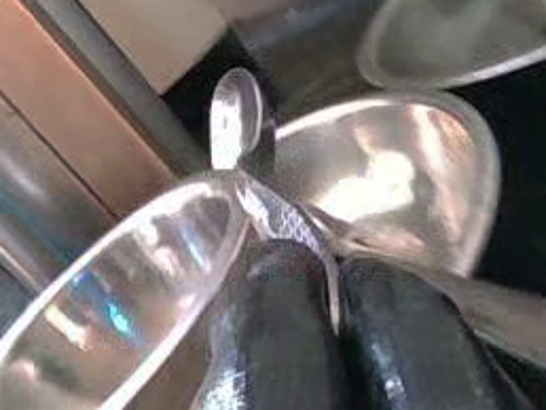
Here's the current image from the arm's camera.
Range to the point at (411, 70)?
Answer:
Around 11.6 in.
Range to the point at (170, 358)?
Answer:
Around 7.7 in.
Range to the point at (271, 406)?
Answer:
Around 2.5 in.
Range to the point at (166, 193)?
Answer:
Around 10.9 in.
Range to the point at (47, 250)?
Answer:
Around 15.2 in.
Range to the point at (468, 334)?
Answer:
Around 2.9 in.
